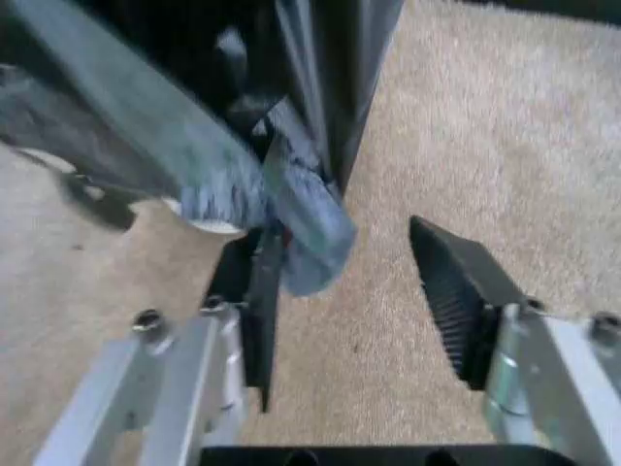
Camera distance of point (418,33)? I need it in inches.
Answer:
18.9
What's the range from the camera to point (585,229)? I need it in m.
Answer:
0.402
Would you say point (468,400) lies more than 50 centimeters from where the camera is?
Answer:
No
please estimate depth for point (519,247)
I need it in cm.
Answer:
39.1
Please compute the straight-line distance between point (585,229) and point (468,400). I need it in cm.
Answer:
24.2
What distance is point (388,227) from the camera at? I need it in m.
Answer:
0.388
